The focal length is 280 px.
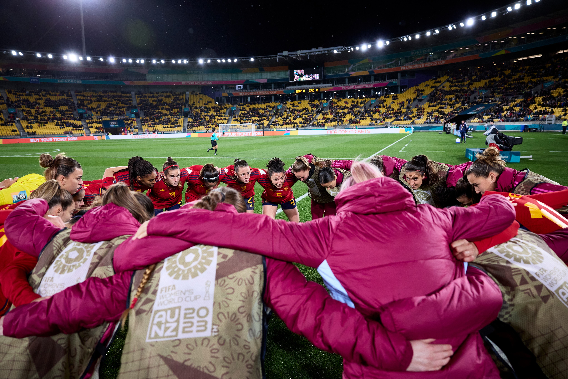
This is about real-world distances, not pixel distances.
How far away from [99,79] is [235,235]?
207 ft

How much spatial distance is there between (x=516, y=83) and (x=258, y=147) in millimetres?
39615

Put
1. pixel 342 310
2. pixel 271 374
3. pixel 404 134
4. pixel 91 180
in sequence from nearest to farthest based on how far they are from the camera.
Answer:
pixel 342 310, pixel 271 374, pixel 91 180, pixel 404 134

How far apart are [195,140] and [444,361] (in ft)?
102

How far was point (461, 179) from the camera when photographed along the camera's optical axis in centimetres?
372

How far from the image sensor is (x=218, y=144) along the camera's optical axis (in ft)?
80.9

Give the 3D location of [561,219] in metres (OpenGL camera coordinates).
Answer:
(2.14, -0.23, -2.16)

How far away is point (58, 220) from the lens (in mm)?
2395

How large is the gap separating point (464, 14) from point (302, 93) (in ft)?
95.3

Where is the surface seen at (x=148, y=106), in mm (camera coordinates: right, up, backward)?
(-25684, 15619, -52969)

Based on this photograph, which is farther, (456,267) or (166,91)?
(166,91)

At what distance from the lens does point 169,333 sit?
4.40ft

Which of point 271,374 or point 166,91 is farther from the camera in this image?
point 166,91

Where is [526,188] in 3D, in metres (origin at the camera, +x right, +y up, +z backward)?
(2.70, 0.01, -3.12)

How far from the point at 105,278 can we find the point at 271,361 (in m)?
1.53

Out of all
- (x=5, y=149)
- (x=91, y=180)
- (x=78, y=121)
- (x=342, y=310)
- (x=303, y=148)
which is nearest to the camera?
(x=342, y=310)

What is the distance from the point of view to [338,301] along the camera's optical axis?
1.46m

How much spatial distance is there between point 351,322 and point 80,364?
65.6 inches

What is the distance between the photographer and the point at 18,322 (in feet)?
4.46

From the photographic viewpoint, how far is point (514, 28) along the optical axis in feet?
119

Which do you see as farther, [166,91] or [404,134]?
[166,91]

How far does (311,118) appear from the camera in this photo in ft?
162

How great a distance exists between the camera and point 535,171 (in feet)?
29.7
